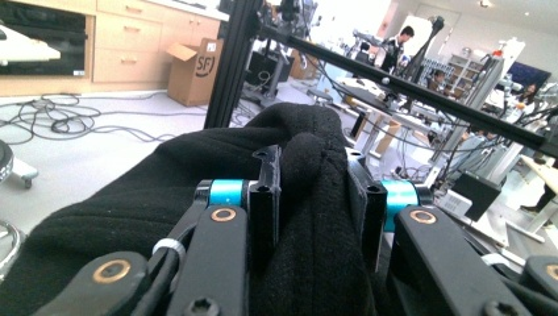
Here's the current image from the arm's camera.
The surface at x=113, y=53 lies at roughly 2.3 m from the camera.
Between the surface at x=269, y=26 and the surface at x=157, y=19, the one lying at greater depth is the surface at x=157, y=19.
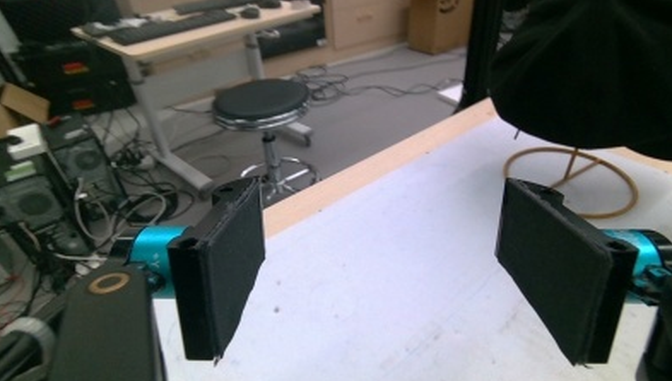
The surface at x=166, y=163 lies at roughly 1.7 m from the camera.
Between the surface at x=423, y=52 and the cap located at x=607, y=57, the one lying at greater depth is the surface at x=423, y=52.
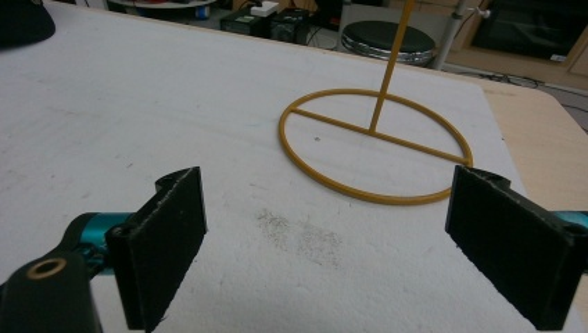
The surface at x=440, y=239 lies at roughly 0.2 m from the camera.
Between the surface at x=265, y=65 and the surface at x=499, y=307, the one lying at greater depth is the surface at x=265, y=65.
